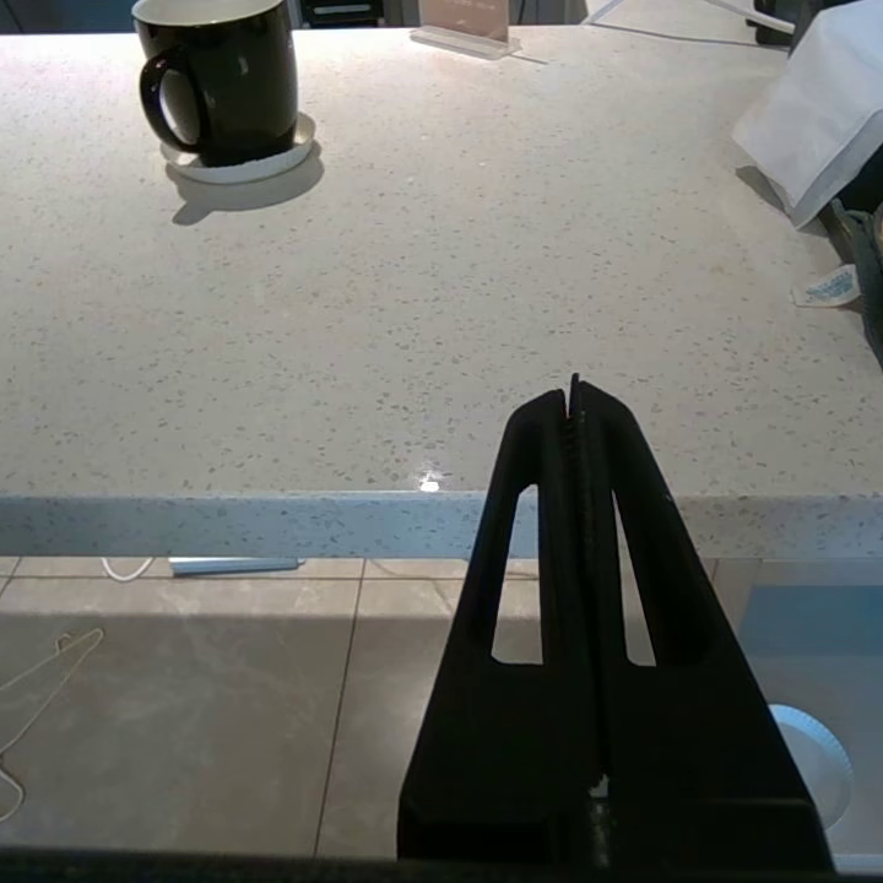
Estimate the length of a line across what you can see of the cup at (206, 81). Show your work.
Actual size ~ 8.8 cm
Opposite edges: (140, 84), (296, 78)
Apparent size = sqrt((296 - 140)**2 + (84 - 78)**2) = 156 px
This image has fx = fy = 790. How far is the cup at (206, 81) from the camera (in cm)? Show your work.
Distance from the camera = focal length * actual size / apparent size = 790 * 8.8 / 156 = 44.6 cm
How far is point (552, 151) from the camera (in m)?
0.482
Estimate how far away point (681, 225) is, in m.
0.417
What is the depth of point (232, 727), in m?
1.099
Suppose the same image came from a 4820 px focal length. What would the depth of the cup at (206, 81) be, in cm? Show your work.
Distance from the camera = focal length * actual size / apparent size = 4820 * 8.8 / 156 = 271.9 cm
